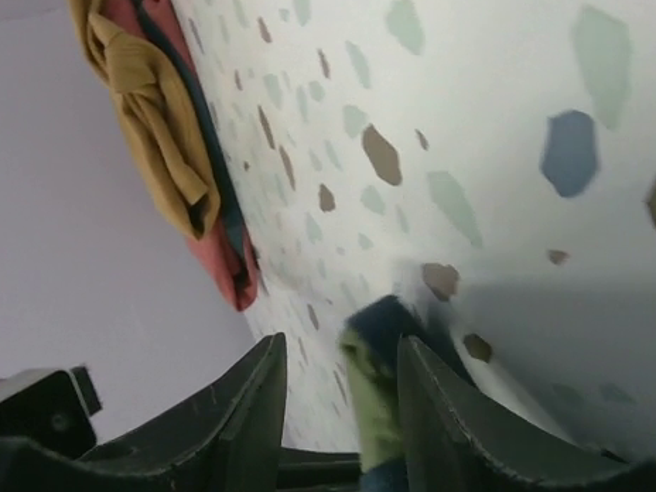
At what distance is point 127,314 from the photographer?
651mm

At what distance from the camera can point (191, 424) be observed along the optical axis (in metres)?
0.083

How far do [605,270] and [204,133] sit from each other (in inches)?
12.77

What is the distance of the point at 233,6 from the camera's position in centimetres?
23.2

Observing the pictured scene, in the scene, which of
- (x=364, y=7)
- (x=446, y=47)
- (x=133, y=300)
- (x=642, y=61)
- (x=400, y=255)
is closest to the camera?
(x=642, y=61)

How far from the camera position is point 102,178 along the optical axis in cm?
62.5

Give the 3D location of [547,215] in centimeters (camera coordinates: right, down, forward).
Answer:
(4.0, -0.5, 10.0)

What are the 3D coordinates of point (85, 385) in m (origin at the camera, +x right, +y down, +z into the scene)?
(-0.107, 0.061, 0.244)

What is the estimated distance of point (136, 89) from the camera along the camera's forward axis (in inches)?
14.06

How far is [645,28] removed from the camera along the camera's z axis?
70mm

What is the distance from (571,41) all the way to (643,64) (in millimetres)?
13

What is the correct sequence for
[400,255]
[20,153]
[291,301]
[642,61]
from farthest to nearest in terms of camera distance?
[20,153]
[291,301]
[400,255]
[642,61]

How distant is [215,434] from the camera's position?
3.10 inches

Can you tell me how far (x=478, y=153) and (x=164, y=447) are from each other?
0.262ft

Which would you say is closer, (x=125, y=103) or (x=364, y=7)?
(x=364, y=7)

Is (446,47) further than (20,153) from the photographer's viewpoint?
No

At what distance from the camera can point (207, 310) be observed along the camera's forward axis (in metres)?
0.679

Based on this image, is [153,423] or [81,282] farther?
[81,282]

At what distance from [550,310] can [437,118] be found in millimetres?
47

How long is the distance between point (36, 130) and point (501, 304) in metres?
0.602

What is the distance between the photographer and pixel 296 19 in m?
0.176

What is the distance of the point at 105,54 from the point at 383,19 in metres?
0.279

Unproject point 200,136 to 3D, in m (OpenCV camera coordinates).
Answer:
(-0.084, -0.072, 0.374)
